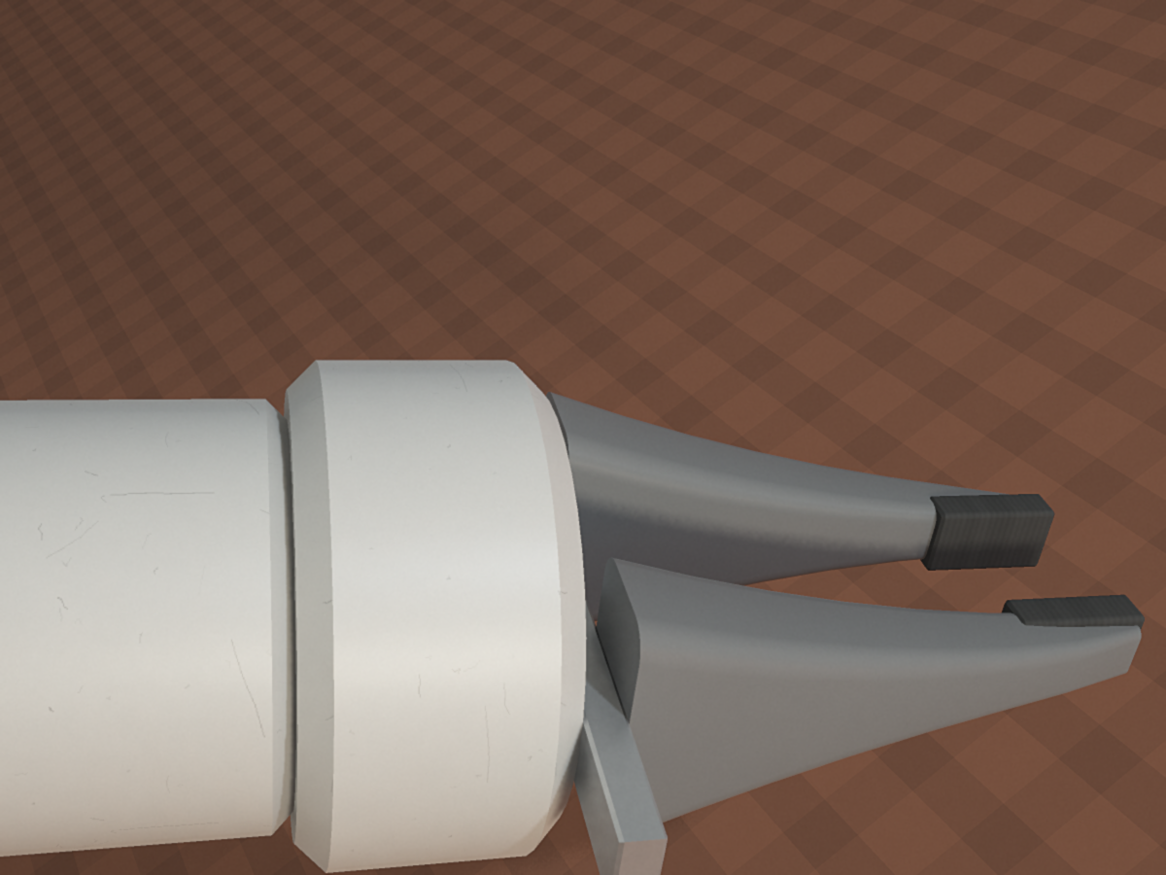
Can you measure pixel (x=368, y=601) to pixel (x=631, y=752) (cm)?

about 3.9 cm

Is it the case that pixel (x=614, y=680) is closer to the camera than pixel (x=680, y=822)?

yes

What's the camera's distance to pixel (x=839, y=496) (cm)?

about 23.1 cm

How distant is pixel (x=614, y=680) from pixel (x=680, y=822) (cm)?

about 16.5 cm

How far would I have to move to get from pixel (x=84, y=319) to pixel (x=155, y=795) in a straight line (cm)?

about 51.3 cm

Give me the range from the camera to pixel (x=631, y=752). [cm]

about 17.6 cm

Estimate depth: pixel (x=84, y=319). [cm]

about 64.5 cm

